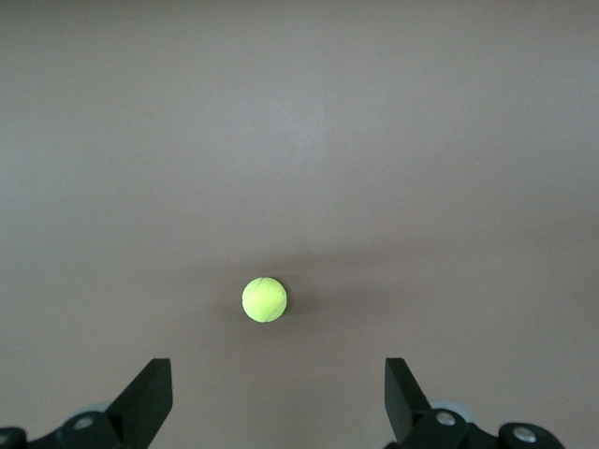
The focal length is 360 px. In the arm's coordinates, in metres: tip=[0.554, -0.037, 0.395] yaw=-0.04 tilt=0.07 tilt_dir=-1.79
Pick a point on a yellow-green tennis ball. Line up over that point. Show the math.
Yellow-green tennis ball: at (265, 295)
Where the gripper would land: (298, 229)
Offset right in the picture ~ -0.048 m
Offset up in the picture ~ -0.086 m
Picture right, in the arm's axes = (cos(yaw), sin(yaw)) = (cos(-0.04), sin(-0.04)) = (0.999, -0.040)
Picture up, in the arm's axes = (-sin(yaw), cos(yaw)) = (0.040, 0.999)
Move = offset right * picture right + offset up * picture up = -0.048 * (0.999, -0.040) + (-0.086) * (0.040, 0.999) = (-0.051, -0.084) m
Goal = tip + move = (0.554, -0.037) + (-0.051, -0.084) = (0.503, -0.121) m
Length of the move = sqrt((-0.051)**2 + (-0.084)**2) = 0.098 m
Lined up before the move (within 0.02 m)? 0.098 >= 0.02, so no
